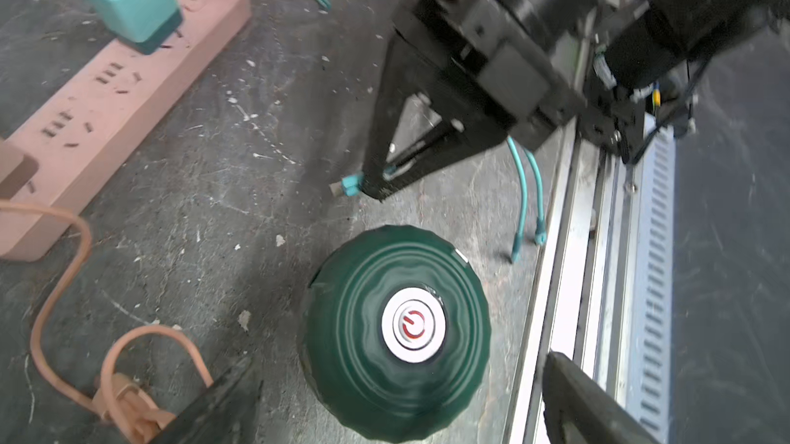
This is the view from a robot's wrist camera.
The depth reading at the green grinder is 122 millimetres.
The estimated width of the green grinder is 75 millimetres.
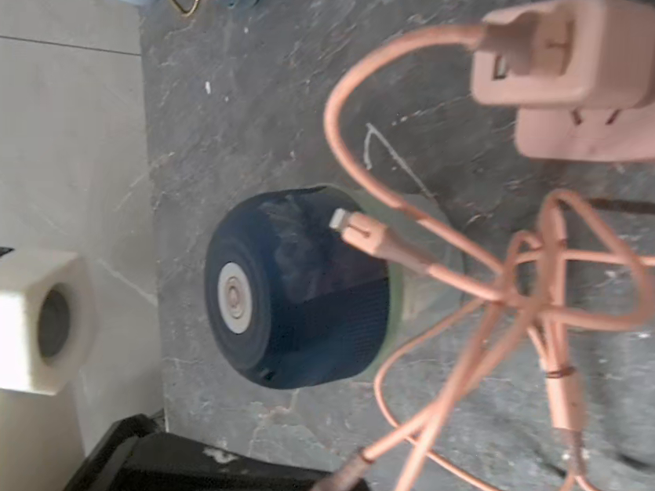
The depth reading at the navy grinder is 213 millimetres.
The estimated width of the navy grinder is 93 millimetres.
